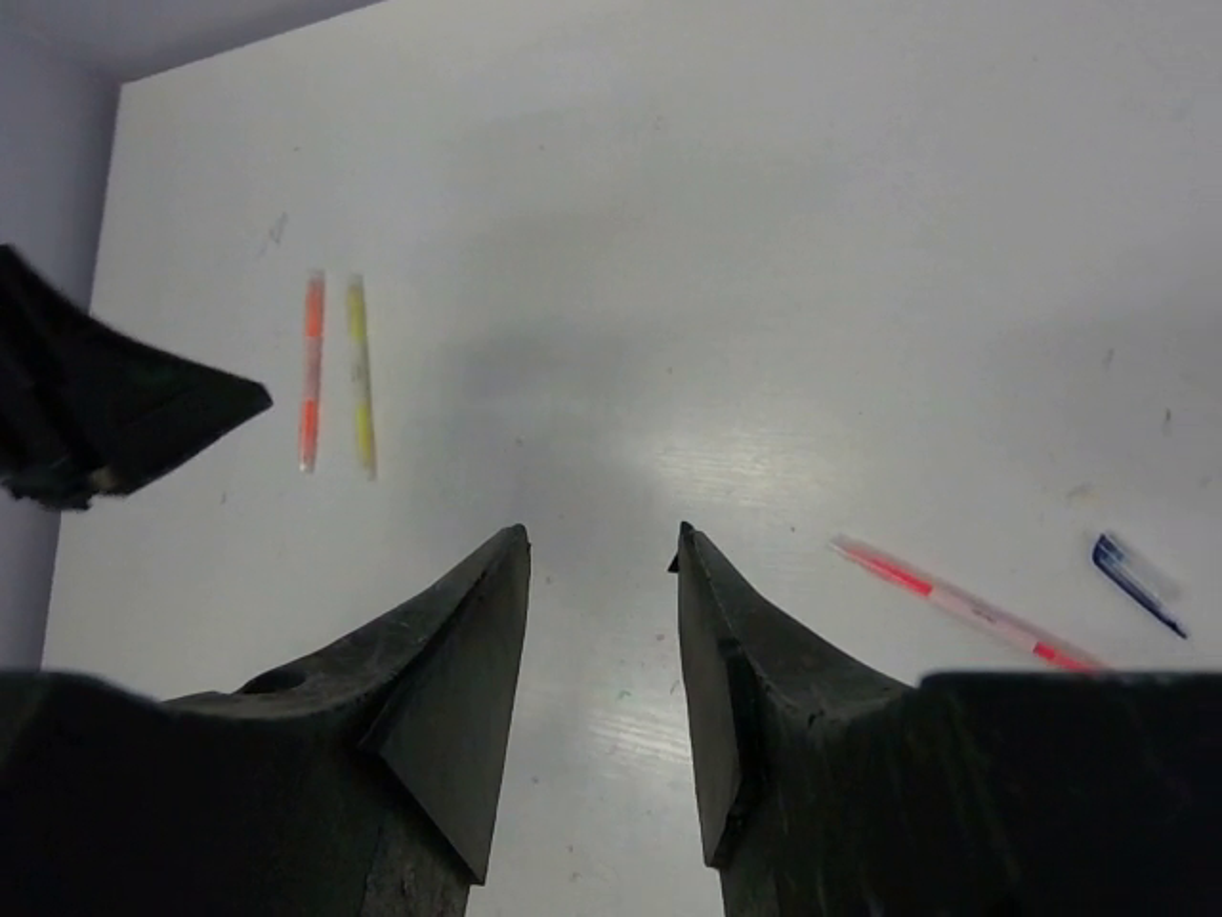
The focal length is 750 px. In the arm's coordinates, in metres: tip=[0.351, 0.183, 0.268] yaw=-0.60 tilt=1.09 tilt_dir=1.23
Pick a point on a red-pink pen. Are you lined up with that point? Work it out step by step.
Red-pink pen: pixel (951, 600)
Where the gripper would land if lowered vertically: (850, 559)
Offset right in the picture ≈ 0.046 m
Offset up in the picture ≈ -0.019 m
Picture right, in the arm's axes = (cos(yaw), sin(yaw)) = (cos(-0.60), sin(-0.60)) = (0.825, -0.565)
Picture up, in the arm's axes = (-sin(yaw), cos(yaw)) = (0.565, 0.825)
Move = offset right × picture right + offset up × picture up = 0.046 × (0.825, -0.565) + (-0.019) × (0.565, 0.825) = (0.027, -0.042) m
Goal = tip + move = (0.351, 0.183) + (0.027, -0.042) = (0.378, 0.141) m
Length of the move = √(0.027² + (-0.042)²) = 0.050 m
Lined up (within 0.02 m)? 0.050 ≥ 0.02, so no
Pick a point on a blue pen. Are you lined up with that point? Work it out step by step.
Blue pen: pixel (1114, 558)
Where the gripper would land if lowered vertically: (850, 559)
Offset right in the picture ≈ 0.114 m
Offset up in the picture ≈ -0.001 m
Picture right, in the arm's axes = (cos(yaw), sin(yaw)) = (cos(-0.60), sin(-0.60)) = (0.825, -0.565)
Picture up, in the arm's axes = (-sin(yaw), cos(yaw)) = (0.565, 0.825)
Move = offset right × picture right + offset up × picture up = 0.114 × (0.825, -0.565) + (-0.001) × (0.565, 0.825) = (0.093, -0.065) m
Goal = tip + move = (0.351, 0.183) + (0.093, -0.065) = (0.444, 0.118) m
Length of the move = √(0.093² + (-0.065)²) = 0.113 m
Lined up (within 0.02 m)? 0.113 ≥ 0.02, so no
